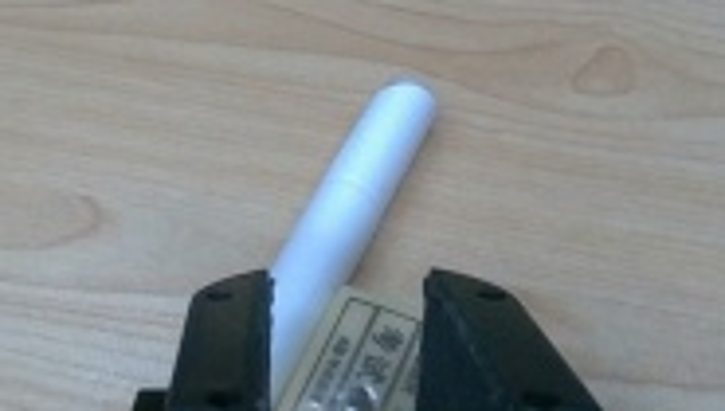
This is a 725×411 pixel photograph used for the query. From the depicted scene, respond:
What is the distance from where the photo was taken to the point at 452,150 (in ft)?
0.564

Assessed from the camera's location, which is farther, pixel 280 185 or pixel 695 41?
pixel 695 41

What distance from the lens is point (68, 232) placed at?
0.162 metres

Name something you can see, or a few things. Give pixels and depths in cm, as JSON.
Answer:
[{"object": "small wrapped eraser", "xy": [342, 409], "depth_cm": 12.6}]

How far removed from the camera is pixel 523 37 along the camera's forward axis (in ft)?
0.624

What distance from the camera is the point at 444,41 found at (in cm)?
19.0

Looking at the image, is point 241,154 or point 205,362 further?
point 241,154

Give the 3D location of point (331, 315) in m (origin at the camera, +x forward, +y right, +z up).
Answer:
(0.136, -0.005, -0.018)

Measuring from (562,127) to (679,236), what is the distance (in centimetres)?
3.1

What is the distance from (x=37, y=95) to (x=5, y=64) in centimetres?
1.4

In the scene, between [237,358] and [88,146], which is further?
[88,146]

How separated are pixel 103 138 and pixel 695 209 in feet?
0.379

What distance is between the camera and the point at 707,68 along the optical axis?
0.602ft

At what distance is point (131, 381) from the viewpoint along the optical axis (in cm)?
14.2

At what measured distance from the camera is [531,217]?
0.532ft

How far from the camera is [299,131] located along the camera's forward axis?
176 mm

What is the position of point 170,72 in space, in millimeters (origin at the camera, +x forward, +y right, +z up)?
(187, -42, 29)

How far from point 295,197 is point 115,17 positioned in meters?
0.069
